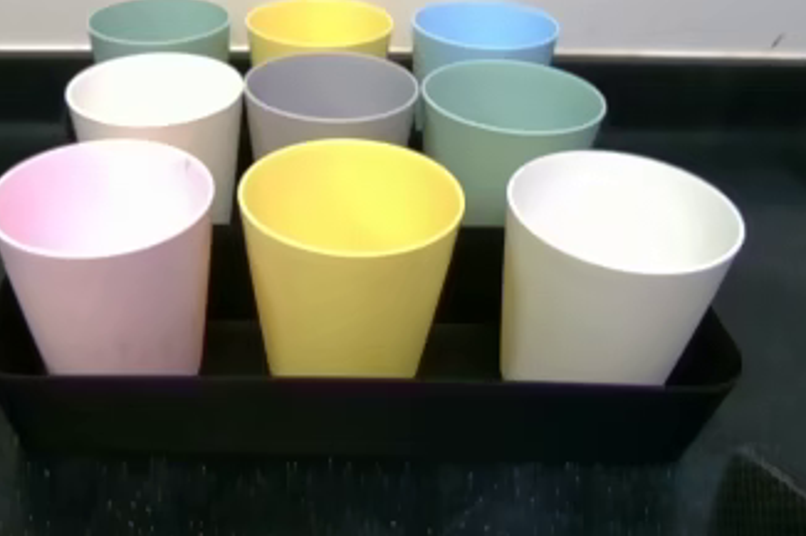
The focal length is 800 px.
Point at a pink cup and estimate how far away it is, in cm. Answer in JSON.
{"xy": [95, 211], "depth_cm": 28.8}
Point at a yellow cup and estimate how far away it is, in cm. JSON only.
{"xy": [352, 206], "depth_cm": 29.6}
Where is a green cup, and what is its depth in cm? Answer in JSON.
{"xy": [154, 13], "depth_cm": 42.6}
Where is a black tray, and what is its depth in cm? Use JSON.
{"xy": [463, 416], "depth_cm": 26.3}
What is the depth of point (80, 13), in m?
0.468
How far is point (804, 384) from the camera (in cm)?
31.8
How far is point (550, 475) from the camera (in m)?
0.279
